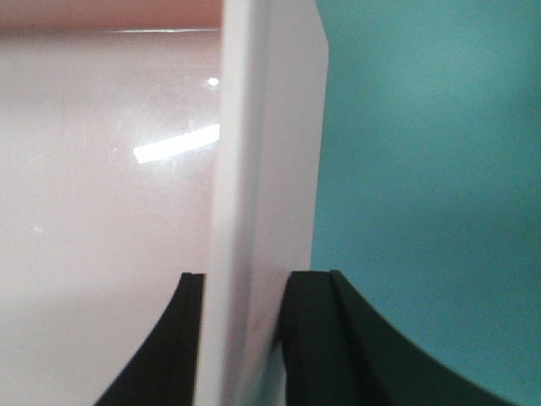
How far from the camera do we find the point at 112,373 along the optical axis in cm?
19.4

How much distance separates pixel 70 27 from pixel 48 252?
96mm

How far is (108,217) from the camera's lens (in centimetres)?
19.2

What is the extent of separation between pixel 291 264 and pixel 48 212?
4.90 inches

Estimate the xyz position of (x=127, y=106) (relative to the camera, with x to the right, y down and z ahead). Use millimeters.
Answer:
(-60, -40, 190)

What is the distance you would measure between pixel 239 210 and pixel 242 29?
0.102ft

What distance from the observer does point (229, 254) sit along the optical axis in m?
0.076

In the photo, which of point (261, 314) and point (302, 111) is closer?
point (261, 314)

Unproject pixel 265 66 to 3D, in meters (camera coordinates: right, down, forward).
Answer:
(-0.001, -0.027, 0.090)

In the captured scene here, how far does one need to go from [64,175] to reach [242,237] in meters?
0.143

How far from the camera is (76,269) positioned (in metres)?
0.195

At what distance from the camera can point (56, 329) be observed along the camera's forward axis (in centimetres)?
19.6

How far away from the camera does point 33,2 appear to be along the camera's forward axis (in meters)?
0.171

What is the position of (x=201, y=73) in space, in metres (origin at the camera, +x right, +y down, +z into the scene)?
(-0.028, -0.053, 0.184)

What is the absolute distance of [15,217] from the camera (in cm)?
19.9

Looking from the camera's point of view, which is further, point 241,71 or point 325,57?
point 325,57

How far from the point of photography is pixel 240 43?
7.8cm

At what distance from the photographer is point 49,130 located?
0.642ft

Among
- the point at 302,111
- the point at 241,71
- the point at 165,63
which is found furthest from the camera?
the point at 165,63

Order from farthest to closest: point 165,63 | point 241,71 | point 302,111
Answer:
point 165,63 > point 302,111 > point 241,71

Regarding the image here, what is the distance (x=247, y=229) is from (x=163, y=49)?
0.131m

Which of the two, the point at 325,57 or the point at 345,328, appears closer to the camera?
the point at 345,328

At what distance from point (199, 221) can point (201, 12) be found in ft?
0.269
